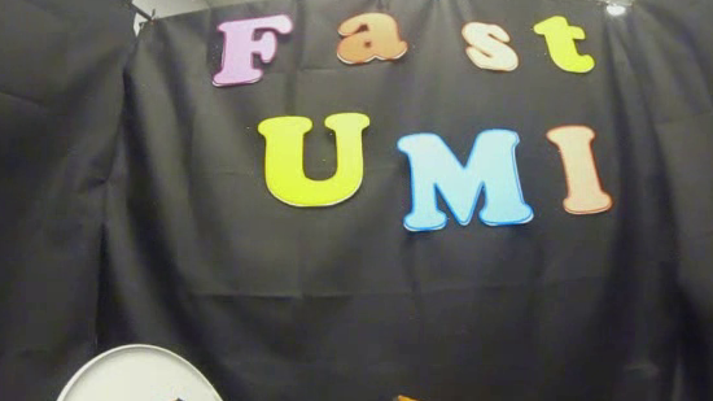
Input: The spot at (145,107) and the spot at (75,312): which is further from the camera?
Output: The spot at (145,107).
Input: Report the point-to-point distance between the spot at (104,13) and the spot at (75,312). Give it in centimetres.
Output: Roughly 114.8cm.
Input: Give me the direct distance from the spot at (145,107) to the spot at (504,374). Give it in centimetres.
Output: Roughly 139.6cm.
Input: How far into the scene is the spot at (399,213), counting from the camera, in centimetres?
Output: Roughly 112.6cm.
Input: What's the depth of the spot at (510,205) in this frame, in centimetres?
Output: Roughly 111.9cm.
